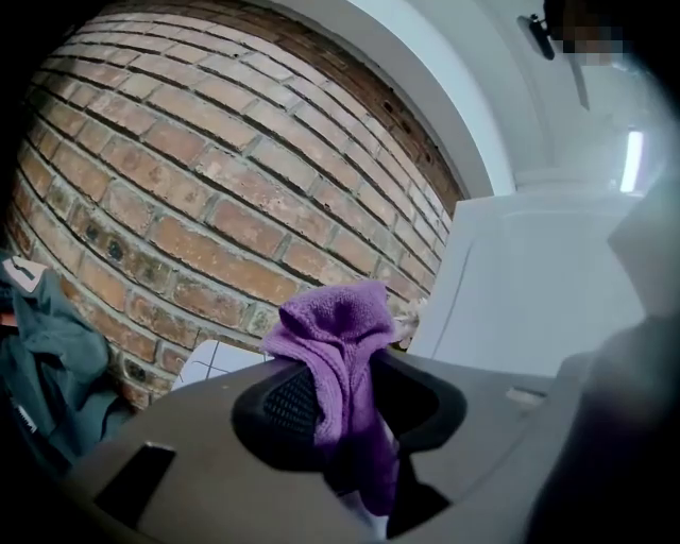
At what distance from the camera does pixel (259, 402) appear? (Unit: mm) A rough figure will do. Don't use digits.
Forty-three millimetres.
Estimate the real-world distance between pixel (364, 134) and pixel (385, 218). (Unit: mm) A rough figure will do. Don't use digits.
One hundred ninety-six millimetres.
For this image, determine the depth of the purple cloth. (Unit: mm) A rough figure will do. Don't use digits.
Eighty-two millimetres.
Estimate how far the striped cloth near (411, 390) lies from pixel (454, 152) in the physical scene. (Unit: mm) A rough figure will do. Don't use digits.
Not in view.
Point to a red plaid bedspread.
Not in this picture.
